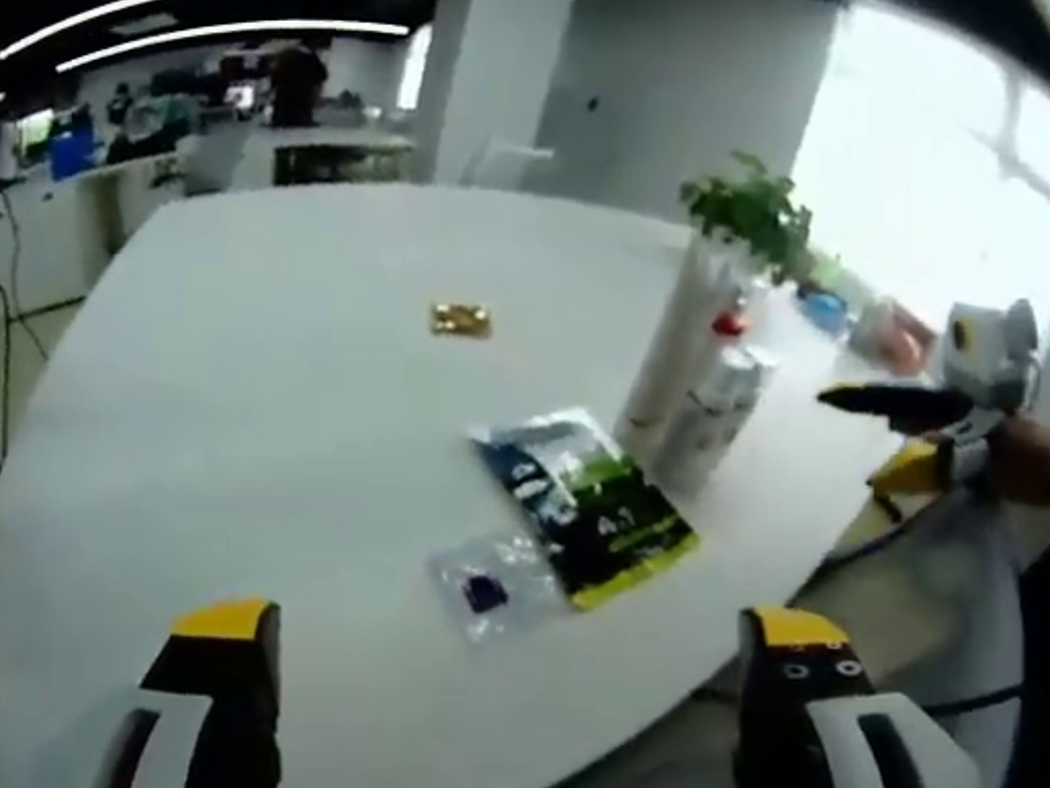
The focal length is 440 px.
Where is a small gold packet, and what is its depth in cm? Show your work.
Position in the image: (449, 318)
Endpoints: (430, 318), (489, 322)
Size in pixels = √((489 − 430)² + (322 − 318)²) = 59 px
Real size ≈ 6.7 cm
Depth = focal length × real size / size in pixels = 440 × 6.7 / 59 = 50.0 cm
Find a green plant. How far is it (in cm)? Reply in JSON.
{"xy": [754, 209], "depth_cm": 82.9}
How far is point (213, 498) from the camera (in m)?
0.24
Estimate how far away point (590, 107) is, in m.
2.84
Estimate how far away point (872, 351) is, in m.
0.90
